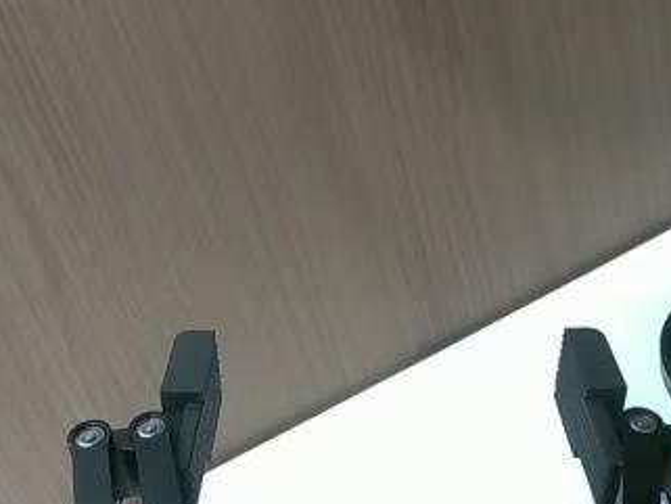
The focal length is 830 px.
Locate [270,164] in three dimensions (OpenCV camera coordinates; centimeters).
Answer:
(-2.9, -4.1, 37.7)

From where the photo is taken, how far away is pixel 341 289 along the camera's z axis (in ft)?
1.368

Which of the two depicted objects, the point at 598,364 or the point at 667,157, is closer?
the point at 598,364

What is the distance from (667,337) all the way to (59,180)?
0.790 feet

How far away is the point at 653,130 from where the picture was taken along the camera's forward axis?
0.462 metres

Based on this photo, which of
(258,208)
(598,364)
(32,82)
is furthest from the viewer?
(258,208)

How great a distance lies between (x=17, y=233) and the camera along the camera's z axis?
0.344 meters

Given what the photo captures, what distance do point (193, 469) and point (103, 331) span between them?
22.6 cm

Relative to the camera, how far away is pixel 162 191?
362mm

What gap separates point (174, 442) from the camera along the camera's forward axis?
160 mm

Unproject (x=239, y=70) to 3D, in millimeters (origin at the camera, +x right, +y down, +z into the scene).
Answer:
(-42, -79, 355)

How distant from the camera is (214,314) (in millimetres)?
394

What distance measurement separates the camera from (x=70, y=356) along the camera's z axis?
373 mm

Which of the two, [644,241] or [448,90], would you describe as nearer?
[448,90]

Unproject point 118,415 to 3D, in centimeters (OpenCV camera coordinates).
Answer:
(-10.1, 7.5, 39.2)

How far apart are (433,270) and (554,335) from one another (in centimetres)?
7.4

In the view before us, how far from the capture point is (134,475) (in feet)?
0.514

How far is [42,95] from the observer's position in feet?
1.074

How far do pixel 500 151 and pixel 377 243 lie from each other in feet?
0.267

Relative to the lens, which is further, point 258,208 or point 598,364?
point 258,208

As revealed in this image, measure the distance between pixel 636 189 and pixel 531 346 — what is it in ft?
0.383

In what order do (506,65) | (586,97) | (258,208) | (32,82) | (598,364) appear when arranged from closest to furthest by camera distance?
(598,364) < (32,82) < (258,208) < (506,65) < (586,97)

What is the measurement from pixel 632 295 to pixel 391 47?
0.638ft
